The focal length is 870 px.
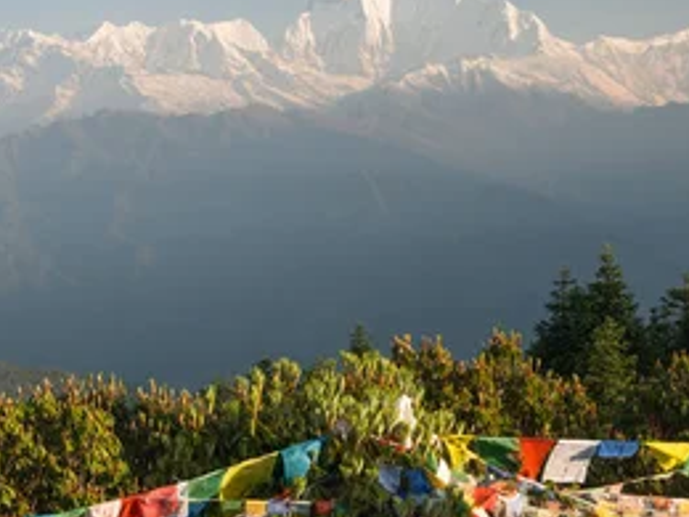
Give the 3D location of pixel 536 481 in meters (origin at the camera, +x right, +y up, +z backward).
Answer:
(1.80, -2.12, -8.35)

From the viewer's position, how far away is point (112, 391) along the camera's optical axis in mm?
9741

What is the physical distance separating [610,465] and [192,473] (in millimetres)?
4855

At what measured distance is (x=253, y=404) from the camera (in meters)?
8.54

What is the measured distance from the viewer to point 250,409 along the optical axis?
850 cm

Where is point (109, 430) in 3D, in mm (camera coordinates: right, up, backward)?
(-2442, -1795, -8799)

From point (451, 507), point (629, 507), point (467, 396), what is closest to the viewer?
point (451, 507)

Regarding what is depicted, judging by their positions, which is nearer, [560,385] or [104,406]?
[104,406]

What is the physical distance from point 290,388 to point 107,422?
1.94 m

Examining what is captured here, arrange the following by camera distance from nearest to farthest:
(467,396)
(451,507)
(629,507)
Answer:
(451,507), (629,507), (467,396)

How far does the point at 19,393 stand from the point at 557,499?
616 cm

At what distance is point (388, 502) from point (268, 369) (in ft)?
9.99

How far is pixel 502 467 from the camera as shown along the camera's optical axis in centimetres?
840

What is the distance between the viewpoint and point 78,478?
8.14 m

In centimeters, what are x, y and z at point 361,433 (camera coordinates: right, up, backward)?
(13, -155, -762)

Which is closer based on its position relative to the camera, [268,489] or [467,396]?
[268,489]

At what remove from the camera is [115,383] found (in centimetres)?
976

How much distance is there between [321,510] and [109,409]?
333cm

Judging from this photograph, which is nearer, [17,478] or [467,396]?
[17,478]

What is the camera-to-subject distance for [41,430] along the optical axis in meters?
8.79

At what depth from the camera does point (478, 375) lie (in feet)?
40.0

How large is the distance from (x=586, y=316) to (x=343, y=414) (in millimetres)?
43328

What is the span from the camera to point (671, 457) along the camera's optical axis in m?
9.20
